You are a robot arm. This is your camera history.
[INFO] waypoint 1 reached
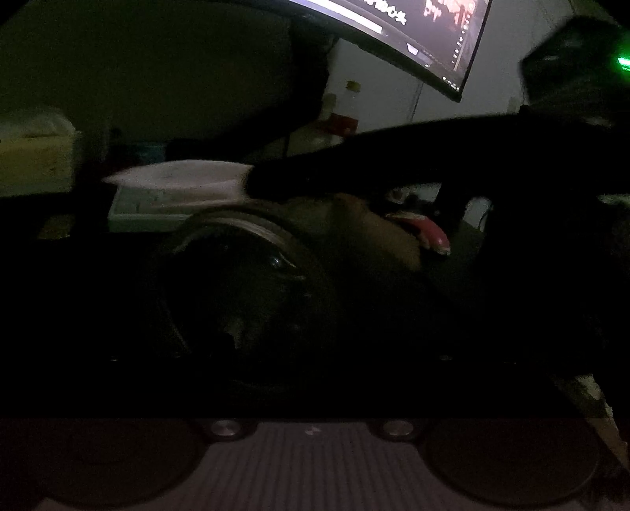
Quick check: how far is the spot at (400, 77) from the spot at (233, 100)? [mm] The distance is about 420 mm.
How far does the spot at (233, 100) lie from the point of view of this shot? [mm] 470 mm or so.
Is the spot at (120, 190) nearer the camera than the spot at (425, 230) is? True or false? True
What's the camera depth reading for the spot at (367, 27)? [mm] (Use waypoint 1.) 262 mm, roughly.
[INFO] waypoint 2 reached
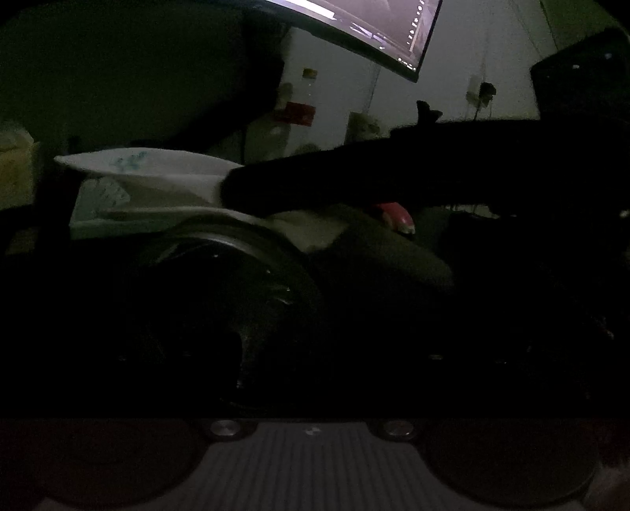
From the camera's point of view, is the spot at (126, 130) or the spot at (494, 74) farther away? The spot at (494, 74), I'd say.
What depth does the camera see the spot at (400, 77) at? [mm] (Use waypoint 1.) Roughly 596 mm from the viewpoint.
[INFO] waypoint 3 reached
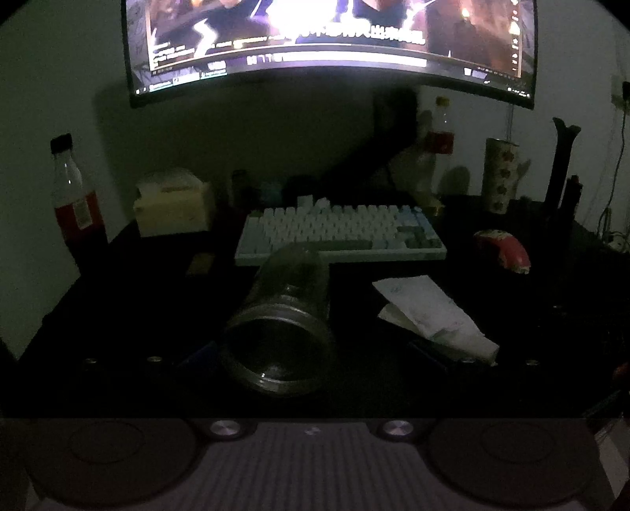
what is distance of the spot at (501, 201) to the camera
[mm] I'd say 517 mm.
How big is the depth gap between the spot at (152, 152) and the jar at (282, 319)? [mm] 388 mm farther.
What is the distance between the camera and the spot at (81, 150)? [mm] It's 542 mm away.
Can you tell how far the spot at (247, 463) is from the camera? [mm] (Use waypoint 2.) The depth is 52 mm.
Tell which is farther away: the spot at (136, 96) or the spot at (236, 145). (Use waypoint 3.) My answer is the spot at (236, 145).
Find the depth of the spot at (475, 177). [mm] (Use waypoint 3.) 647 mm, roughly.
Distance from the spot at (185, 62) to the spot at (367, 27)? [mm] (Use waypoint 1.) roughly 323 mm
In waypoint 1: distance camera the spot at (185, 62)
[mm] I'd say 387 mm.
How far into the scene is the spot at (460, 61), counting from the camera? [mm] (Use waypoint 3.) Depth: 285 mm.
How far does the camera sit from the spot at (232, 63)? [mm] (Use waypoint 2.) The depth is 448 mm.
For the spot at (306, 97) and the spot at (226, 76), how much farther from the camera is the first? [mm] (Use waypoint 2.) Depth difference is 80 mm.
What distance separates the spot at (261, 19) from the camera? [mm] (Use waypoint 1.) I'd say 395 mm.
